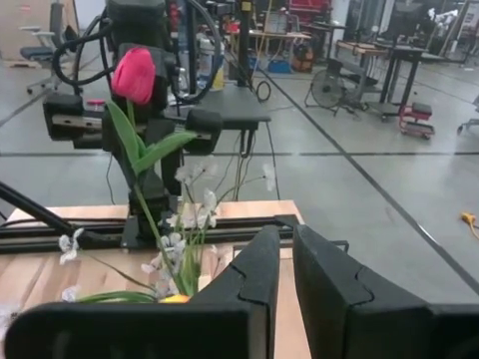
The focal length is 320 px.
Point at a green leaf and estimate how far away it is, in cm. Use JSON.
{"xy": [175, 141], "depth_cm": 34.4}
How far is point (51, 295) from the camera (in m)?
0.626
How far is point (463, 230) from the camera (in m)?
2.401
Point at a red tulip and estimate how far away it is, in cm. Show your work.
Location: (135, 74)
Edge pixels: (129, 99), (141, 48)
Size in the image = √((141 - 129)² + (99 - 48)²) = 52 px
Real size ≈ 4.7 cm
Depth = focal length · real size / size in the image = 320 · 4.7 / 52 = 28.9 cm
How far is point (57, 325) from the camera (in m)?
0.036
